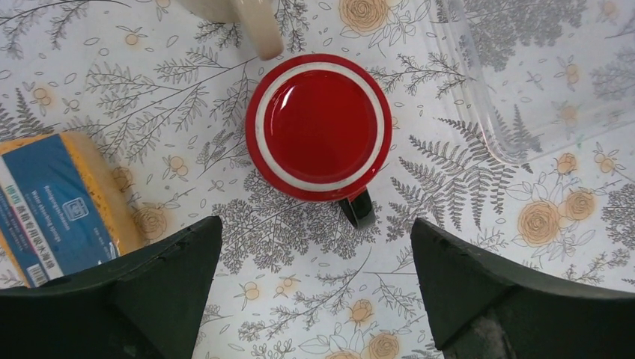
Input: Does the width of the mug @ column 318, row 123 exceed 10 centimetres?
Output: no
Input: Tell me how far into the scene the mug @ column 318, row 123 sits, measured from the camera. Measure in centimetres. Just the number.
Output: 17.3
